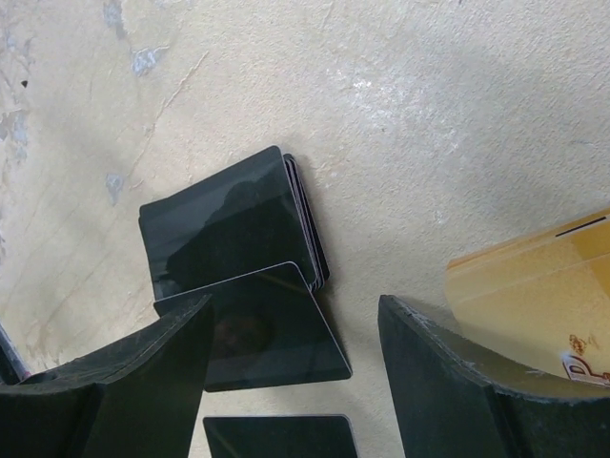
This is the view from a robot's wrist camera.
Which is nearer in depth, the spot at pixel (516,378) or the spot at pixel (538,193)? Use a full sentence.
Of the spot at pixel (516,378) and the spot at pixel (538,193), the one in front from the camera's view is the spot at pixel (516,378).

I'd like the distance from the camera to the spot at pixel (546,111). In cm, please. No need to be exact. Use a full sentence.
Seen from the camera, the spot at pixel (546,111) lies at a depth of 12 centimeters.

The spot at pixel (594,68) or the spot at pixel (240,347), which one's closer? Use a full sentence.
Of the spot at pixel (240,347) and the spot at pixel (594,68), the lower depth value goes to the spot at pixel (594,68).

How far is the spot at pixel (347,191) beyond the spot at pixel (412,325) as seen from the camera, in cm? No need to be exact. Use a full sentence.
In this image, the spot at pixel (347,191) is behind the spot at pixel (412,325) by roughly 5 centimeters.

Say how far the spot at pixel (347,191) is from the spot at pixel (516,378). In cm, please. No need to be exact. Use a full sentence.
From the spot at pixel (347,191) to the spot at pixel (516,378) it is 10 centimeters.

How far from the spot at pixel (594,68) is the spot at pixel (240,347), in cm? No need to be exact. Use a full sentence.
Measured point to point, the spot at pixel (240,347) and the spot at pixel (594,68) are 16 centimeters apart.

What's the distance between the spot at pixel (538,193) and the spot at pixel (412,325), in cm? No need to be exact. Use a full sentence.
In the real scene, the spot at pixel (538,193) and the spot at pixel (412,325) are separated by 6 centimeters, point to point.

